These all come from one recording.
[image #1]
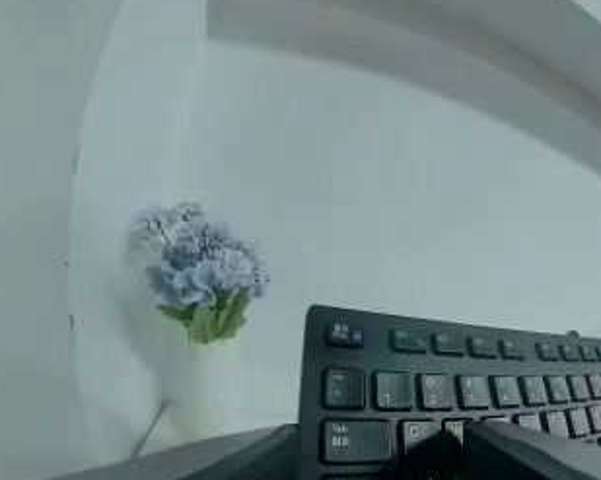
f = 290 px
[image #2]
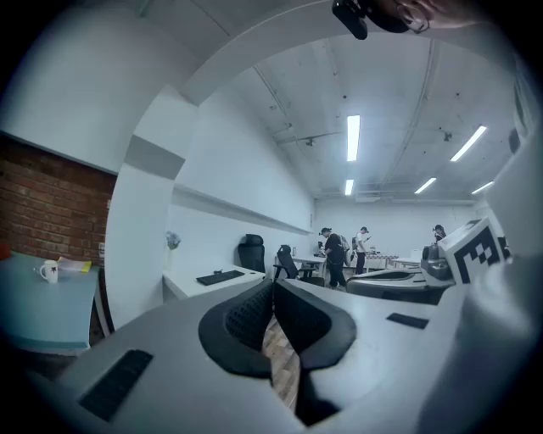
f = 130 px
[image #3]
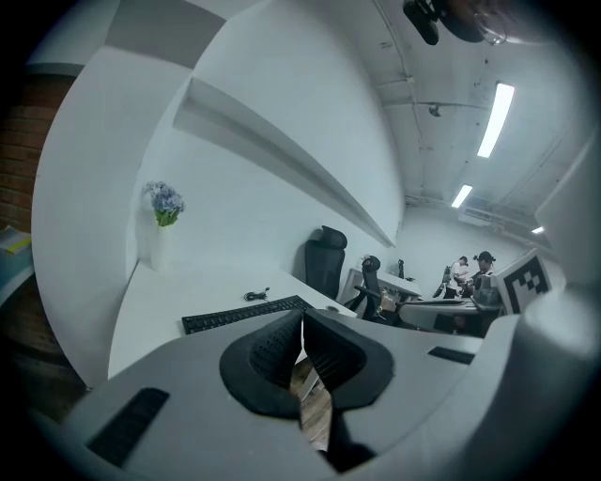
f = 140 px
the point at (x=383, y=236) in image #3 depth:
110.9 inches
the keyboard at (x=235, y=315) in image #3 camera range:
13.2 inches
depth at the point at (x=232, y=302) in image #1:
12.3 inches
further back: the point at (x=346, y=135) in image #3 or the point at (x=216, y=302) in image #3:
The point at (x=346, y=135) in image #3
